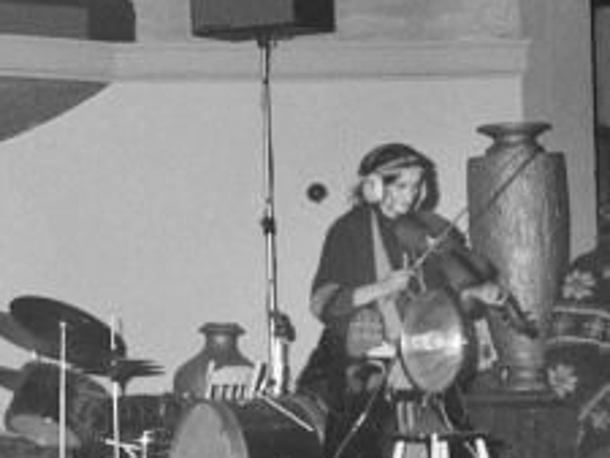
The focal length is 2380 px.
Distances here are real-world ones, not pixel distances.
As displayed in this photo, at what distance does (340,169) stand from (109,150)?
42.1 inches

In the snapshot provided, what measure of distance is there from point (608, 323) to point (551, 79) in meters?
4.13

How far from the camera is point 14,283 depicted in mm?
10835

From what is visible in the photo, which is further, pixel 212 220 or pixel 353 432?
pixel 212 220

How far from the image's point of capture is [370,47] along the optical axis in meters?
10.9

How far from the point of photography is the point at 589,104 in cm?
1121

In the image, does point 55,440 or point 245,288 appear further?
point 245,288

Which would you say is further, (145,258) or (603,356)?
(145,258)

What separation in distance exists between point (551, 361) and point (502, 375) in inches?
51.7

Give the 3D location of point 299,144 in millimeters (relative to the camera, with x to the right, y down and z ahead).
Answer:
(-25, -387, 10973)

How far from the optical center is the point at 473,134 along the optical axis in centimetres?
1109

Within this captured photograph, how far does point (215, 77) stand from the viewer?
10.9 meters

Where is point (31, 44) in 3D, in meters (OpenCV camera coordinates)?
(-1.19, -0.80, 10.29)

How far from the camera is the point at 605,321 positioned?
7.06 m

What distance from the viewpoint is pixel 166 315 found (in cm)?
1087

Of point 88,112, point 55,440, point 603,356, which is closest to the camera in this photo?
point 603,356

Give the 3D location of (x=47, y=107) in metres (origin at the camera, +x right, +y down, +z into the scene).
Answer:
(-1.16, -0.55, 10.67)

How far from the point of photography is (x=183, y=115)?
10.9m

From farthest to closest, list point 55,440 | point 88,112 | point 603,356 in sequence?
point 88,112 → point 55,440 → point 603,356

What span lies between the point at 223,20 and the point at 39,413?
183 centimetres

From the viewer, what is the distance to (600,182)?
586 inches

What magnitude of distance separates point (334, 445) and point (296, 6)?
2.17m

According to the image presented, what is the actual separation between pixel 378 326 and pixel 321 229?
106 inches
